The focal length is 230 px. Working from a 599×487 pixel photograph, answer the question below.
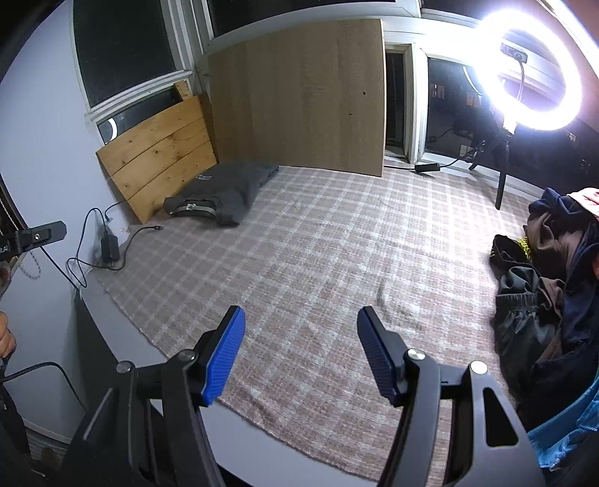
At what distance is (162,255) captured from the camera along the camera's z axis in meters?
0.45

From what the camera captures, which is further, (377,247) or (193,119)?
(193,119)

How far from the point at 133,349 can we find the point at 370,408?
0.38 m

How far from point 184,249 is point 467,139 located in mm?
771

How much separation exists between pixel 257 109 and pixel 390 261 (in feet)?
1.80

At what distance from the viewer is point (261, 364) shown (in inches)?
10.40

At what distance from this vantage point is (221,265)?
0.40 metres

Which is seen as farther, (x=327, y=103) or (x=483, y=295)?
(x=327, y=103)

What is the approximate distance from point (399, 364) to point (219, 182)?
594mm

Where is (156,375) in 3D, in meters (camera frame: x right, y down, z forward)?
(-0.053, 0.047, 0.064)

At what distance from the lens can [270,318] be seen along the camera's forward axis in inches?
12.18

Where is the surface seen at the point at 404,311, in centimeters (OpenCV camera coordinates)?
(14.3, 8.7, 28.2)

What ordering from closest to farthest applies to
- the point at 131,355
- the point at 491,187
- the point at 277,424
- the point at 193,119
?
the point at 277,424
the point at 131,355
the point at 491,187
the point at 193,119

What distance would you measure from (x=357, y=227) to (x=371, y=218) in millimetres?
37

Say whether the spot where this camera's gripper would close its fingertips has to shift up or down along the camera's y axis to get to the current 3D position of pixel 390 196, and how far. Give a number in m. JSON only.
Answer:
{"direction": "up", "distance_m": 0.148}

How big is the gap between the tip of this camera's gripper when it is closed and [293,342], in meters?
0.17

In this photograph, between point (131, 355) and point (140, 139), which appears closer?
point (131, 355)

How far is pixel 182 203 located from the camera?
1.751ft

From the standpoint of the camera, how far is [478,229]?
0.36 m

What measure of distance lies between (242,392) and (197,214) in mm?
423

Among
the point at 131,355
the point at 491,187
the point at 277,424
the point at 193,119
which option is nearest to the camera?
the point at 277,424

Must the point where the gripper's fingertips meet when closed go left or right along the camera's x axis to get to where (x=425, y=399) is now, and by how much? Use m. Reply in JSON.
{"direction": "right", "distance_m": 0.036}

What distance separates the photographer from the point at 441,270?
317 mm

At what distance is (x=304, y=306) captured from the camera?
0.32m

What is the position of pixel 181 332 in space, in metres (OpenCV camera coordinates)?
(-0.185, 0.132, 0.309)

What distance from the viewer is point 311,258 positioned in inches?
14.85

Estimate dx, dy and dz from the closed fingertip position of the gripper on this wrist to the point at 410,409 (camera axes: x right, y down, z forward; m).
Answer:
(0.030, 0.009, -0.082)
